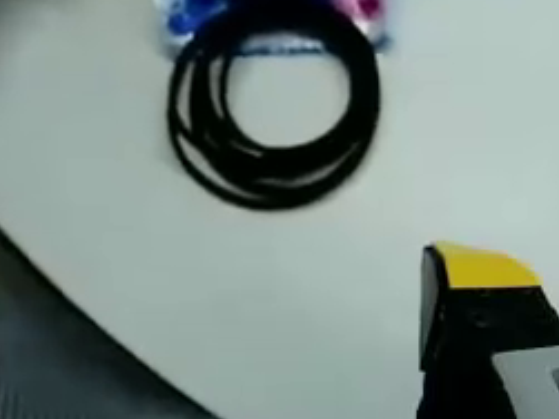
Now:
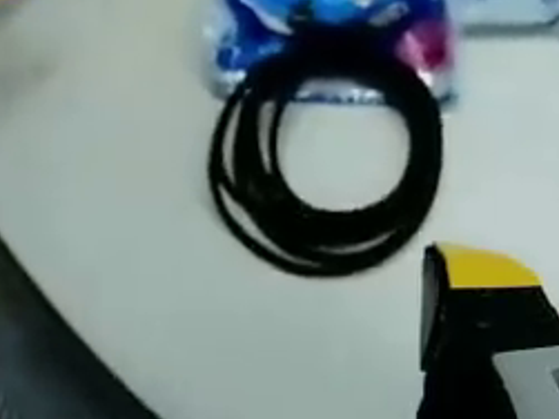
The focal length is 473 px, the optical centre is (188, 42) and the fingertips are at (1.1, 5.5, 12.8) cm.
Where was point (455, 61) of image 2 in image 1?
[386, 8]
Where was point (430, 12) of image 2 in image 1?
out of view
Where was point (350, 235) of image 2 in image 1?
[298, 168]
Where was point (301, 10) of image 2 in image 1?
out of view
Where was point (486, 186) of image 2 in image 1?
[421, 120]
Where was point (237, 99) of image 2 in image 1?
[188, 58]
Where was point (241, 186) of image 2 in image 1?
[198, 134]
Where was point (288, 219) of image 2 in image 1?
[242, 160]
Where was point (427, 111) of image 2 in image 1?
[364, 55]
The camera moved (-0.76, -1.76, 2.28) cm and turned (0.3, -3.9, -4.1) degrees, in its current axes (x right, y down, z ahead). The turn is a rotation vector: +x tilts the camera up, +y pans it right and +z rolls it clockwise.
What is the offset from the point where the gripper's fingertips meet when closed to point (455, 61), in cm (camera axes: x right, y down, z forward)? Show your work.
Same point in image 1: (386, 8)
Lens distortion: too large to triangulate
Depth by eye ≈ 18.8 cm
Right of the camera ≈ 12.0 cm
Down from the camera ≈ 0.9 cm
Offset = (right, down, depth) − fingertips = (12.0, 0.9, 18.8) − (1.1, 5.5, 12.8) = (10.9, -4.6, 6.0) cm
Would closing now pinch that exact spot? no
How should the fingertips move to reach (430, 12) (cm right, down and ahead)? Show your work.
Same point in image 1: out of view, so can't triangulate
Depth by eye ≈ 19.6 cm
Right of the camera ≈ 11.1 cm
Down from the camera ≈ -1.4 cm
Offset = (right, down, depth) − fingertips = (11.1, -1.4, 19.6) − (1.1, 5.5, 12.8) = (10.0, -6.9, 6.8) cm
Would closing now pinch that exact spot? no
